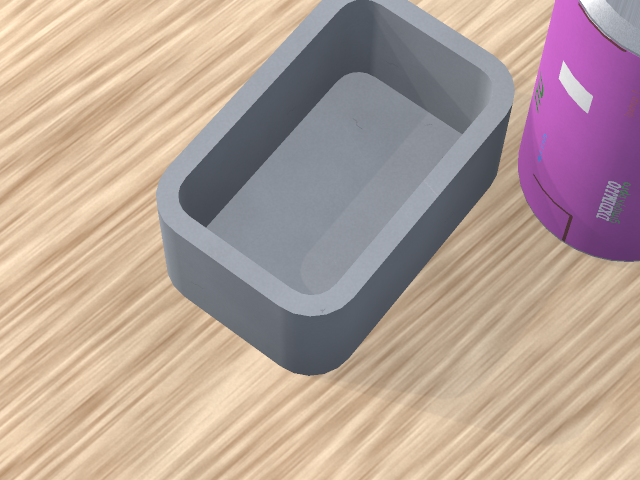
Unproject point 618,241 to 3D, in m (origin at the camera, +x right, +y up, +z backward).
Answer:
(0.092, 0.000, -0.524)

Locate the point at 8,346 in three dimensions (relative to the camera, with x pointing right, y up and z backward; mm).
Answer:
(-96, -33, -525)

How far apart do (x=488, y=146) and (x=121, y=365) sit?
13.1 centimetres

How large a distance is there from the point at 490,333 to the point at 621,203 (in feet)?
0.20

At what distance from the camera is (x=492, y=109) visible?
51.2 centimetres

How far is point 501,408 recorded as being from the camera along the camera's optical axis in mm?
518

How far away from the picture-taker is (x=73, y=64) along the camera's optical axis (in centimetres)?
57.0

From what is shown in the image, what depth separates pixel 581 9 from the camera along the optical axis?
0.44 meters

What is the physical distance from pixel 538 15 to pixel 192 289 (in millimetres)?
157

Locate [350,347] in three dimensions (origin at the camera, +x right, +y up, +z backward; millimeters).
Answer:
(9, -33, -518)

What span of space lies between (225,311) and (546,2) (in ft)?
0.53

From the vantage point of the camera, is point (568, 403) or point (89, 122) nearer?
point (568, 403)

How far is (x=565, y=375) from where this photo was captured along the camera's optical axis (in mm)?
523

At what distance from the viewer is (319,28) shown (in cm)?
52.4

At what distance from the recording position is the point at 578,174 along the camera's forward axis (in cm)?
50.1

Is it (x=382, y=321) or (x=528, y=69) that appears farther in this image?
(x=528, y=69)

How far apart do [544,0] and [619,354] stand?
132 mm

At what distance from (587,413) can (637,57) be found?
0.13m

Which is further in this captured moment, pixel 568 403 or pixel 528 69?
pixel 528 69

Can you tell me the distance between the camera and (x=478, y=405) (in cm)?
51.9

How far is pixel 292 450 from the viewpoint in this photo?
1.679ft
